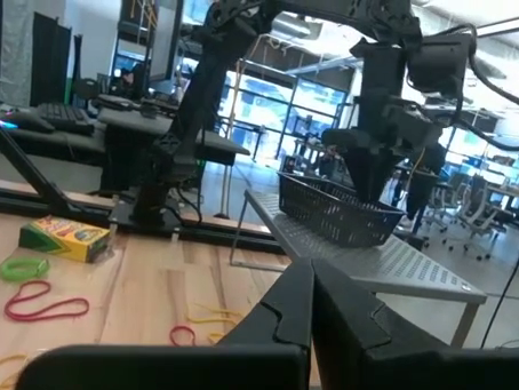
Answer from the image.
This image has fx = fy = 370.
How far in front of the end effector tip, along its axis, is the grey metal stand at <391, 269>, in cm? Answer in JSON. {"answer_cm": 26.7}
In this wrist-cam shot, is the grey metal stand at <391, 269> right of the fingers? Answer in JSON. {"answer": true}
